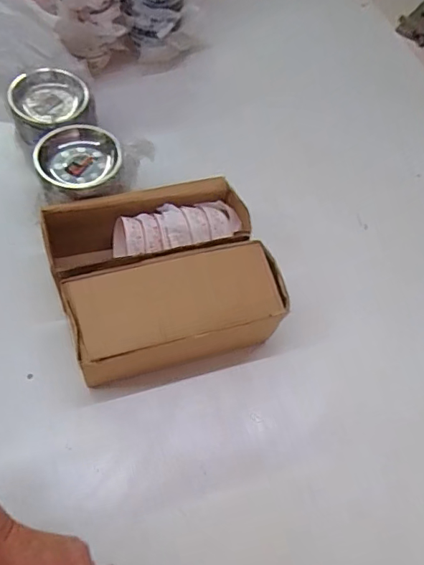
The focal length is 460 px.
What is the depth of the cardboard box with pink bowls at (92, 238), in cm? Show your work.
Edges: (46, 253), (239, 196)
Actual size ≈ 36.3 cm
Apparent size = √((239 - 46)² + (253 - 196)²) = 201 px
Distance from the camera = focal length · actual size / apparent size = 460 · 36.3 / 201 = 83.1 cm
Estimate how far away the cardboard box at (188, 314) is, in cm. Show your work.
Edges: (74, 335), (284, 282)
Actual size ≈ 36.4 cm
Apparent size = √((284 - 74)² + (335 - 282)²) = 217 px
Distance from the camera = focal length · actual size / apparent size = 460 · 36.4 / 217 = 77.2 cm
